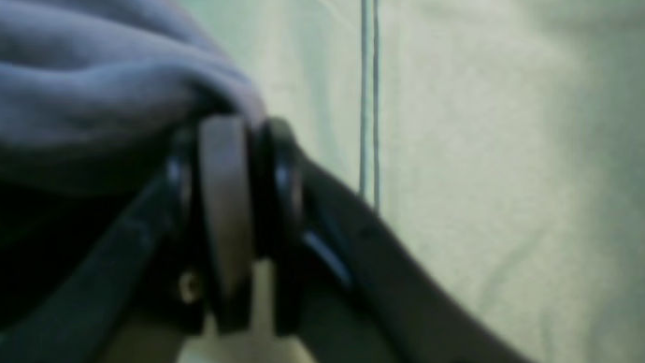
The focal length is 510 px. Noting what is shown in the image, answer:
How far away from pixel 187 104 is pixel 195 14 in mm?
107

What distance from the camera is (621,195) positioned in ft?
0.792

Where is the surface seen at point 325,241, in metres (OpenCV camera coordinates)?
(0.000, 0.010, 0.084)

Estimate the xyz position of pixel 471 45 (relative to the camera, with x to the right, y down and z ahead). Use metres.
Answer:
(0.066, -0.061, 0.244)

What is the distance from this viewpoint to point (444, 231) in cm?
21.8

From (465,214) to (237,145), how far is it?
14.5 cm

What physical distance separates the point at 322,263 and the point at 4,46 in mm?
121

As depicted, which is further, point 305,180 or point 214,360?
point 214,360

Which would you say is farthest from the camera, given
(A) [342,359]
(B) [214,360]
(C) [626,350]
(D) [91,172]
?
(C) [626,350]

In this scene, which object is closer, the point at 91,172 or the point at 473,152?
the point at 91,172

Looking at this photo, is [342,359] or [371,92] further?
[371,92]

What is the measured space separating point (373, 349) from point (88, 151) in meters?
0.096

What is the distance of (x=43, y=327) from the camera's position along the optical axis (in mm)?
60

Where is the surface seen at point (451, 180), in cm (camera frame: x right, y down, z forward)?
(5.2, 0.0, 22.5)

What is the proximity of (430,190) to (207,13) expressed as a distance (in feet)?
0.394

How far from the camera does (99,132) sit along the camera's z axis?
0.127 metres

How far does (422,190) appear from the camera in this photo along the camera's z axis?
220 mm

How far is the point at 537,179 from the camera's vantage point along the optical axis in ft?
0.770

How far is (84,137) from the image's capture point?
0.127 meters

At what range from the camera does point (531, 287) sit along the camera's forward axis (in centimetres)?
22.1

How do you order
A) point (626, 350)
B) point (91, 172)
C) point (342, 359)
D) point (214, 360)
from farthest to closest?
point (626, 350)
point (214, 360)
point (91, 172)
point (342, 359)

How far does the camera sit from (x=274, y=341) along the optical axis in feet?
0.629

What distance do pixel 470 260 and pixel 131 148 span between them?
0.479 feet
